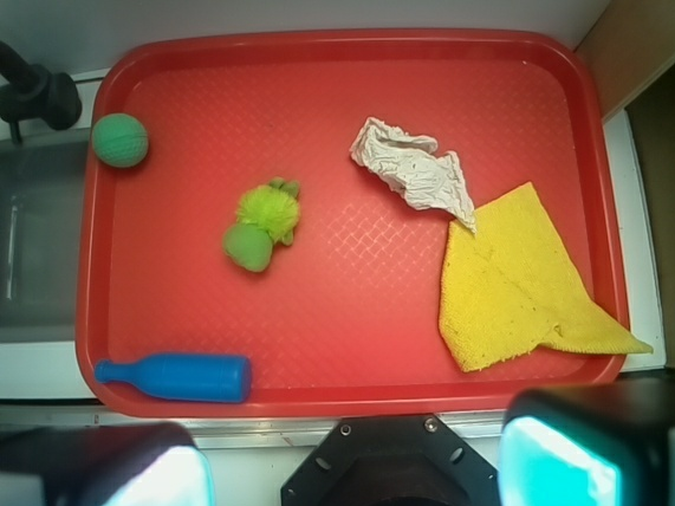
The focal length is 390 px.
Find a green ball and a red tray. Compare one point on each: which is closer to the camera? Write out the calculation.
Green ball: pixel (119, 141), depth ≈ 27.1 cm
Red tray: pixel (356, 96), depth ≈ 30.0 cm
Comparison: 27.1 < 30.0
Answer: green ball
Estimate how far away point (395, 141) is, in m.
0.259
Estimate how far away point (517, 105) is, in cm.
29.6
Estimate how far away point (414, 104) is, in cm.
29.8
